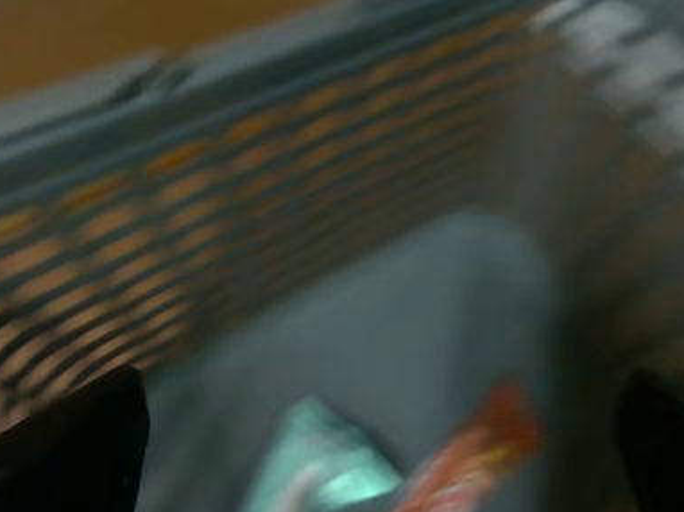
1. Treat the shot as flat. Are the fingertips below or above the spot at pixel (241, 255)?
below
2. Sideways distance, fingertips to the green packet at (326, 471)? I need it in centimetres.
3.6 cm to the left
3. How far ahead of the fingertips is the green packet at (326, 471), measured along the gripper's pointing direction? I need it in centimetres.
19.4 cm
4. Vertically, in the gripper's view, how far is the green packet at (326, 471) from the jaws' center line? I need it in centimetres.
26.4 cm down
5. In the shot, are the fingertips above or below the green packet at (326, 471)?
above
